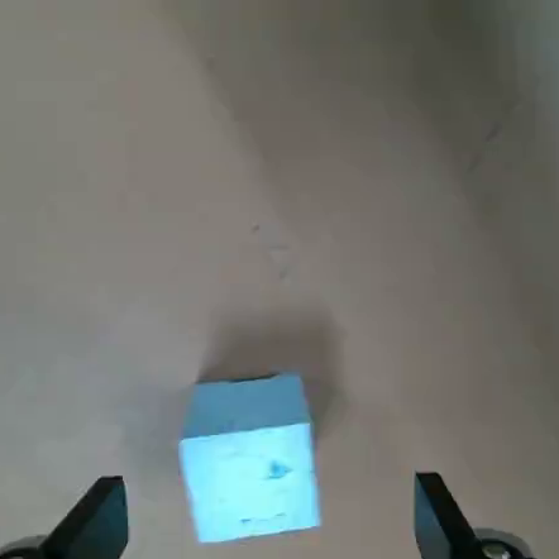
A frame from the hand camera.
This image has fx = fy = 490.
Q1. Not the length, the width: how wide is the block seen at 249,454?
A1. I'd estimate 6.3 cm.

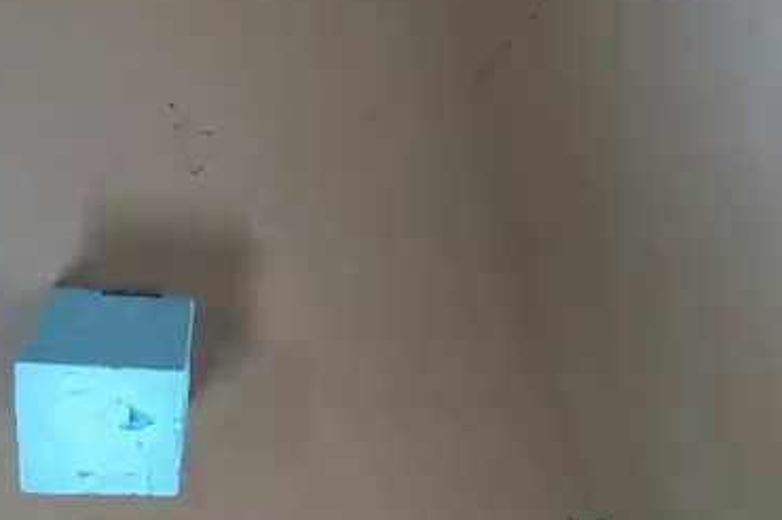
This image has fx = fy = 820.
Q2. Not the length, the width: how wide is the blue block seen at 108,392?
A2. I'd estimate 6.4 cm.

